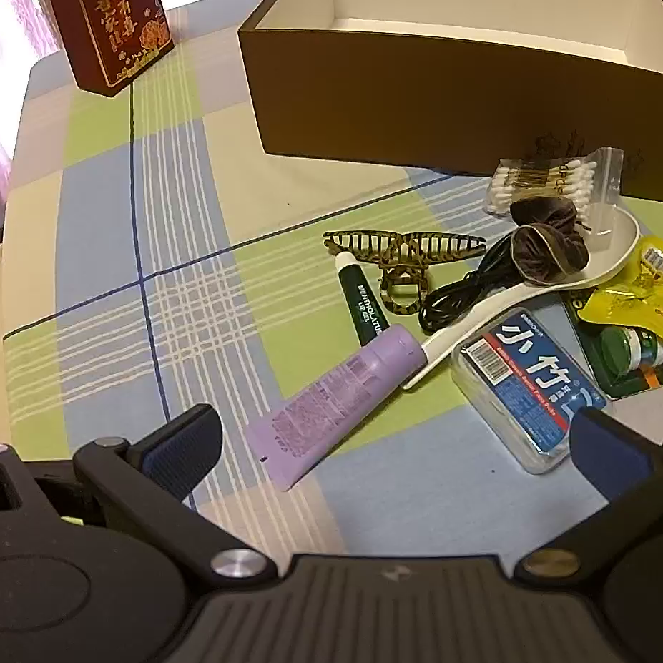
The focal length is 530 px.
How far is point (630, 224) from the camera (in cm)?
31.6
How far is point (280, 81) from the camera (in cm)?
36.1
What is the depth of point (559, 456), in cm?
25.5
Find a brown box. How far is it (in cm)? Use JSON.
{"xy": [396, 47], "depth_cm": 32.6}
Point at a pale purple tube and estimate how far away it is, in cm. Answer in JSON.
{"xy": [292, 438], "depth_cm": 27.8}
